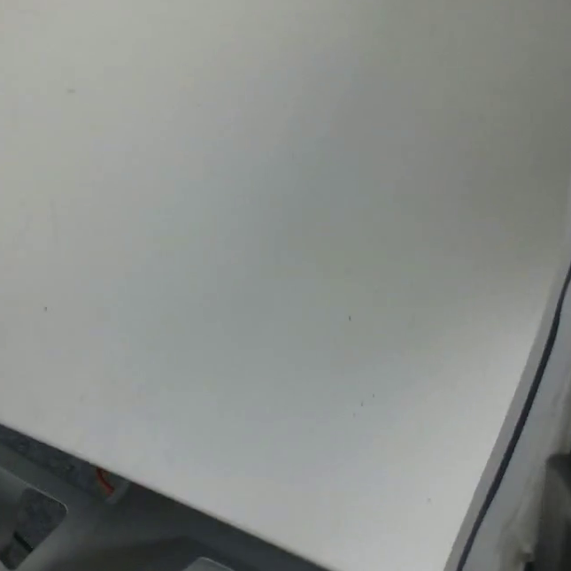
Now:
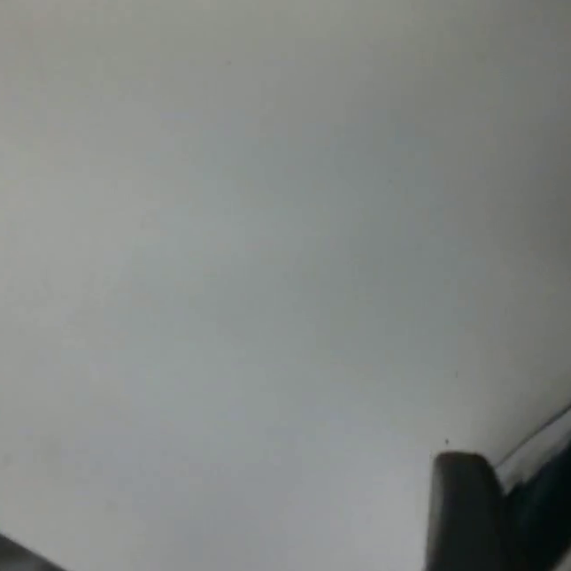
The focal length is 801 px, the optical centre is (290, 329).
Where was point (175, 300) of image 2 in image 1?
[187, 263]
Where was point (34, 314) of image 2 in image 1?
[103, 289]
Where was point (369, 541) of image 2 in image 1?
[318, 406]
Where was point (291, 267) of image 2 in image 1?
[252, 229]
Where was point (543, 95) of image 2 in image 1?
[375, 104]
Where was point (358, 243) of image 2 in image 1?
[288, 207]
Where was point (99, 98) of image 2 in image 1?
[137, 146]
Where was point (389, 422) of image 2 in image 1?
[321, 320]
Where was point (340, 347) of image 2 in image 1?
[286, 275]
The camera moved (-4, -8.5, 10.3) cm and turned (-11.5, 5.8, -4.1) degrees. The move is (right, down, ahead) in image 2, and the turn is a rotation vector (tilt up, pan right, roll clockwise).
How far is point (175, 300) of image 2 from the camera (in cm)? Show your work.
Match in image 1: (187, 263)
Lens distortion: small
Without the rotation = (187, 263) rotated by (11.5, -5.8, 4.1) degrees = (109, 82)
Parallax in y = 82 - 300 = -218 px
Pixels from centre = 82 - 329 = -247 px
Depth = (focal length * move down - pixels from centre * move ahead) / parallax = (801 * (-8.5) - (-247) * 10.3) / (-218) = (-6808.5 - (-2544.1)) / (-218) = -4264.4 / (-218) = 19.6 cm
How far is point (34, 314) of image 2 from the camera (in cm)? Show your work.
Match in image 1: (103, 289)
Lens distortion: small
Without the rotation = (103, 289) rotated by (11.5, -5.8, 4.1) degrees = (17, 103)
Parallax in y = 103 - 314 = -211 px
Pixels from centre = 103 - 329 = -226 px
Depth = (focal length * move down - pixels from centre * move ahead) / parallax = (801 * (-8.5) - (-226) * 10.3) / (-211) = (-6808.5 - (-2327.8)) / (-211) = -4480.7 / (-211) = 21.2 cm
